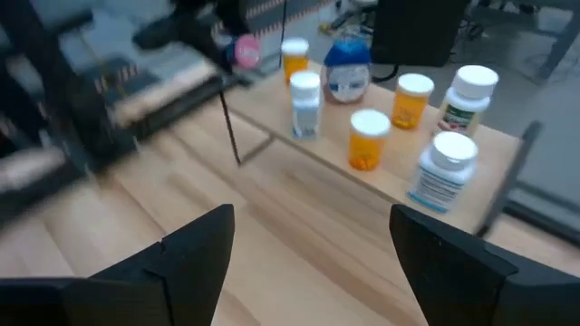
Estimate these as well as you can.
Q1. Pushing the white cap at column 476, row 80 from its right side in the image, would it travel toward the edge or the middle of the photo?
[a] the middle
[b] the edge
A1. a

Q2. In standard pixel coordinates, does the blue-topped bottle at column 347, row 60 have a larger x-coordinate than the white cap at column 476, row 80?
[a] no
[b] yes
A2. a

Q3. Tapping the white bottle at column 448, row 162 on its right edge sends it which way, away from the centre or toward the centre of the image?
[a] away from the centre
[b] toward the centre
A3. b

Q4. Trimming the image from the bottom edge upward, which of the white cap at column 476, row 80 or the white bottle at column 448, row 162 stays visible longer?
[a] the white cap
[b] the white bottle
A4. a

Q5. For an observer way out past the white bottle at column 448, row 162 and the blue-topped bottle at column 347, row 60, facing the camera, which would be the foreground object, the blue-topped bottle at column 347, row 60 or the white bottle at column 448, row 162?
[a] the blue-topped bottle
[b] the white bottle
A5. a

